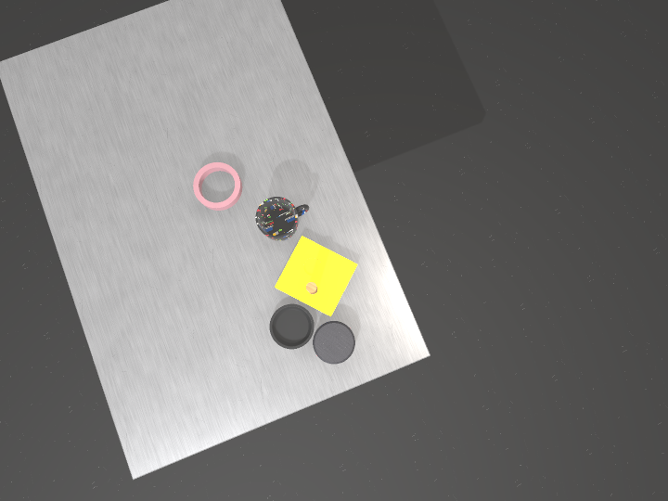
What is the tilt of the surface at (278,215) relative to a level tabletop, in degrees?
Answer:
0
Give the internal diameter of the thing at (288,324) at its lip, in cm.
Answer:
8
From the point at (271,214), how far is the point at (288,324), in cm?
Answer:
23
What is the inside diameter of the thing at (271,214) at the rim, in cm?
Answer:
8
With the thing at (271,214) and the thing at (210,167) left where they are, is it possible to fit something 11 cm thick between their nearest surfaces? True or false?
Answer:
false
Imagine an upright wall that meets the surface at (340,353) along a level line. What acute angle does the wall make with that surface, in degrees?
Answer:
89
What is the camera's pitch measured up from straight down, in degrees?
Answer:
8
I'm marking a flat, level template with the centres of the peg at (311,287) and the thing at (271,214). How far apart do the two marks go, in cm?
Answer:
16
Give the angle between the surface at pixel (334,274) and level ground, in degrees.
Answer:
0
